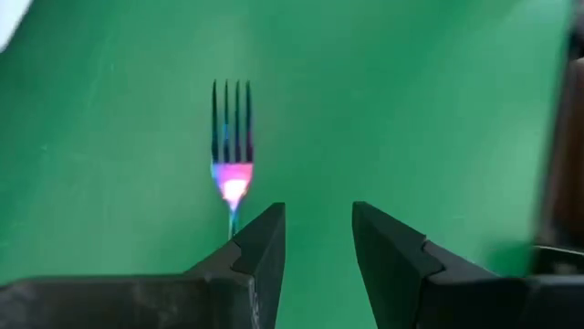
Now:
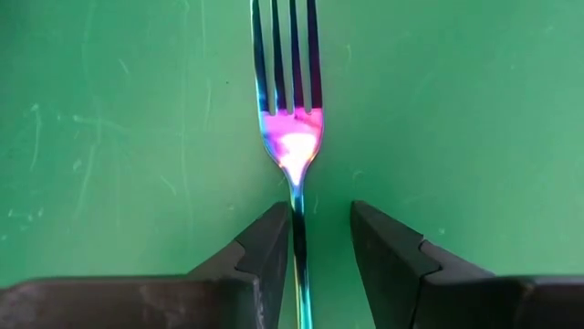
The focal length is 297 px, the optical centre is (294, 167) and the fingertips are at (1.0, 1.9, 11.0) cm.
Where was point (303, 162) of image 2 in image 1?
[238, 195]
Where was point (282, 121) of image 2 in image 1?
[225, 167]
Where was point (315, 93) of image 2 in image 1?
[246, 153]
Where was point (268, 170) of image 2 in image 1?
[212, 200]
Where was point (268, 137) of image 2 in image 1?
[216, 176]
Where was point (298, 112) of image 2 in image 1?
[236, 164]
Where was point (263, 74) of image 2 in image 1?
[215, 134]
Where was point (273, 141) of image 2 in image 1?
[219, 178]
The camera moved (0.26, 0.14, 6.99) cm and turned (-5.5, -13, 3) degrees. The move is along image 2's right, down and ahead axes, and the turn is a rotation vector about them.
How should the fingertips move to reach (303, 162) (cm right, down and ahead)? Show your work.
Match in image 1: (238, 195)
Lens distortion: small
With the camera's turn undone = (238, 195) rotated by (5.5, 13, -3) degrees = (307, 167)
Shift in y = 167 - 162 = 5 px, too small to triangulate
Depth: about 10.9 cm
Right of the camera = (x - centre x) * depth / focal length = (303 - 294) * 10.9 / 297 = 0.3 cm
Down from the camera = (y - centre y) * depth / focal length = (162 - 167) * 10.9 / 297 = -0.2 cm
From the fingertips = (right, down, depth) - fingertips = (0.3, -0.2, 10.9) - (1.0, 1.9, 11.0) = (-0.7, -2.1, -0.1) cm
Between the fingers? no
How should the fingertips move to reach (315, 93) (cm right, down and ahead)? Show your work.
Match in image 1: (246, 153)
Lens distortion: small
With the camera's turn undone = (246, 153) rotated by (5.5, 13, -3) degrees = (312, 125)
Shift in y = 125 - 93 = 32 px
Pixels from centre = 125 - 167 = -42 px
Depth = (focal length * move down - pixels from centre * move ahead) / shift = (297 * 0.14 - (-42) * 6.99) / 32 = (41.58 - (-293.58)) / 32 = 335.16 / 32 = 10.5 cm
Right of the camera = (x - centre x) * depth / focal length = (315 - 294) * 10.5 / 297 = 0.7 cm
Down from the camera = (y - centre y) * depth / focal length = (93 - 167) * 10.5 / 297 = -2.6 cm
From the fingertips = (right, down, depth) - fingertips = (0.7, -2.6, 10.5) - (1.0, 1.9, 11.0) = (-0.3, -4.5, -0.5) cm
Between the fingers? no
